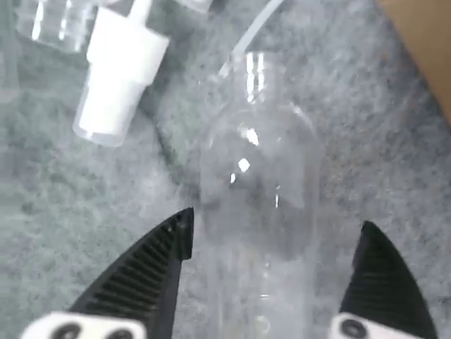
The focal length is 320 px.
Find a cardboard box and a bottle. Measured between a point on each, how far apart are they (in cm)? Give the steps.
Cardboard box: pixel (421, 21), depth ≈ 10.9 cm
Bottle: pixel (258, 164), depth ≈ 12.9 cm
Gap across the image ≈ 7.2 cm
Depth gap = 12.9 − 10.9 = 2.0 cm
Straight-line distance = √(gap across the image² + depth gap²) = √(7.2² + 2.0²) = 7.5 cm
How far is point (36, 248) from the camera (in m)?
0.143
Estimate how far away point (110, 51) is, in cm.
10.3
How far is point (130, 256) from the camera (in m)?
0.100
